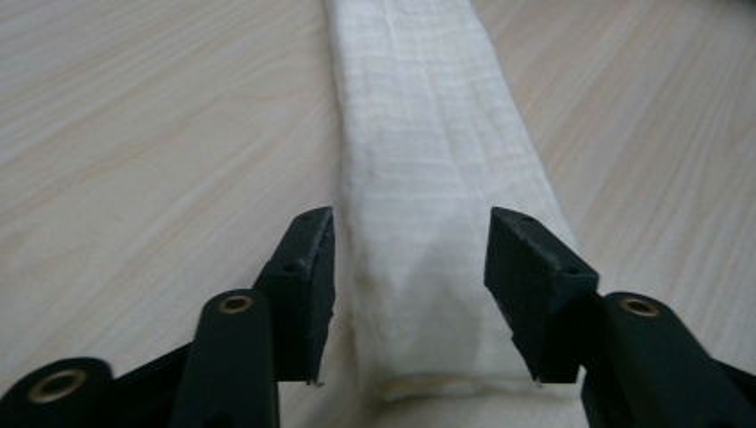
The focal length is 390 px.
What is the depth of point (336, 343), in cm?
12.7
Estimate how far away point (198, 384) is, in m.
0.05
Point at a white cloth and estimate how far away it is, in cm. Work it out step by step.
Pixel: (443, 163)
Edge pixels: (345, 202), (549, 185)
Span in the image = sqrt((549 - 345)^2 + (202 - 185)^2) = 205 px
Actual span: about 8.5 cm
Depth = focal length * actual span / span in the image = 390 * 8.5 / 205 = 16.2 cm
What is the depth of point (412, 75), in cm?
18.3
